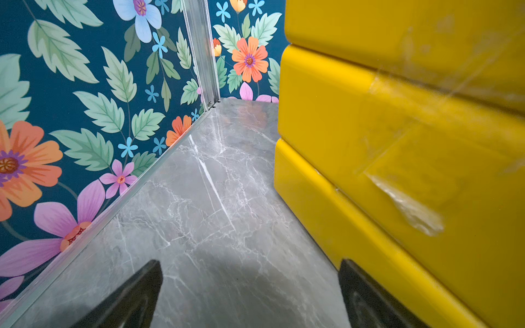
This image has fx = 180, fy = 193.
What's the forward offset of the drawer near (422, 154) from the fingertips along the tool axis? A rough figure will do.
Answer: 1 centimeter.
Which direction along the image's vertical axis must the gripper shift to point at the drawer near (422, 154)?
Answer: Up.
Does the drawer near (422, 154) appear on the left or right relative to the tool tip?
Answer: Right.
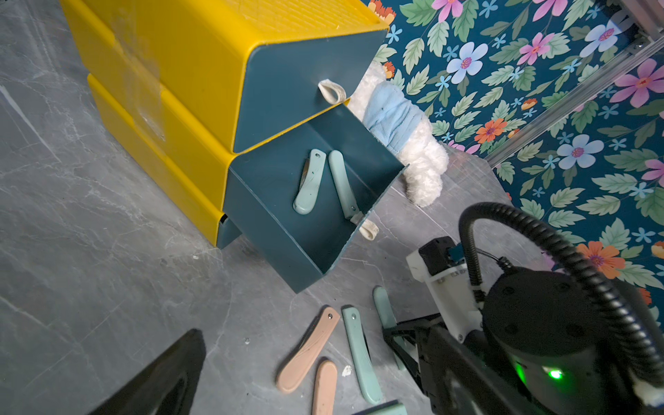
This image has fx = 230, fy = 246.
What's the forward offset of the teal knife near (367, 379) from the fingertips along the tool axis? A rough figure will do.
Answer: 9 centimeters.
Which direction along the image's vertical axis must the gripper shift to point at the teal knife near (367, 379)?
Answer: Down.
Does the drawer near (335, 130) appear on the left or right relative to the tool tip?
Answer: Right.
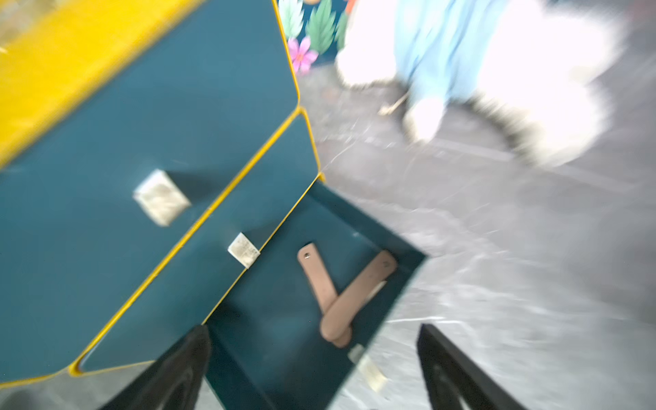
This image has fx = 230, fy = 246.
What's the forward offset of the teddy from the fingertips along the tool axis? A rough figure will do.
Answer: 21 centimeters.
Which direction along the image's vertical axis must the gripper shift to point at the teddy?
Answer: Up.
Does the teddy appear on the left or right relative to the tool tip?
Answer: Right.
